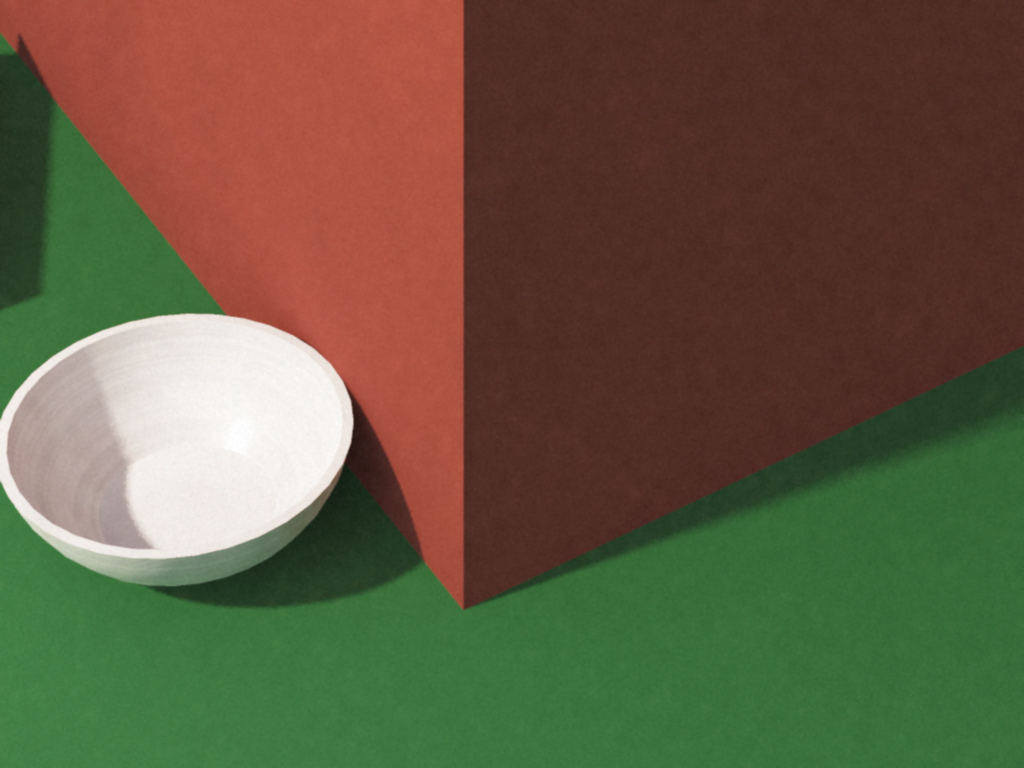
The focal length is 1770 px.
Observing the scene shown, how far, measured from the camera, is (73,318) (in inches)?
22.87

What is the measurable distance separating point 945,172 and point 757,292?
67 mm

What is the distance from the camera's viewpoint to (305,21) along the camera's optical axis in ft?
1.44

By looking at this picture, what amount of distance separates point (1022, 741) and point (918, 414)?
125 millimetres

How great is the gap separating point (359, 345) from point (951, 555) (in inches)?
7.11

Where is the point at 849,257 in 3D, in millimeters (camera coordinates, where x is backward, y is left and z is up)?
(-494, -94, 35)

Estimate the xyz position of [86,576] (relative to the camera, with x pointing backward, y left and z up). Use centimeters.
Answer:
(-49.8, 12.0, -5.4)

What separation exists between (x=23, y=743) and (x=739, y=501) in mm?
213

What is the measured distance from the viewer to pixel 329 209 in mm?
470

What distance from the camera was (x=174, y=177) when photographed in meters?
0.58

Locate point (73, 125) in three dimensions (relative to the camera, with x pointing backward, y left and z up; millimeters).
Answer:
(-664, 165, 97)

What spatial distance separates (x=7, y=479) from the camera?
0.48 meters

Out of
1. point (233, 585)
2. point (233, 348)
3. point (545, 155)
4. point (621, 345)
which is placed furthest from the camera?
point (233, 348)

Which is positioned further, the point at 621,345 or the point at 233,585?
the point at 233,585

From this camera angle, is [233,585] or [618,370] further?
[233,585]

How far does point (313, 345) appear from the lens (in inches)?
20.47

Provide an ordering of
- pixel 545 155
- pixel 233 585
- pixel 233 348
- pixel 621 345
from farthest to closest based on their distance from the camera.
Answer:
1. pixel 233 348
2. pixel 233 585
3. pixel 621 345
4. pixel 545 155

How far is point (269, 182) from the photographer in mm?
502

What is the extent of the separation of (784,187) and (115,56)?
24.7cm

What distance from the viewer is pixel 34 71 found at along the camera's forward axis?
0.69 metres

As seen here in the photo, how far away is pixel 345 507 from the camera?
0.52m

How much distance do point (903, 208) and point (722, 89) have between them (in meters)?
0.10
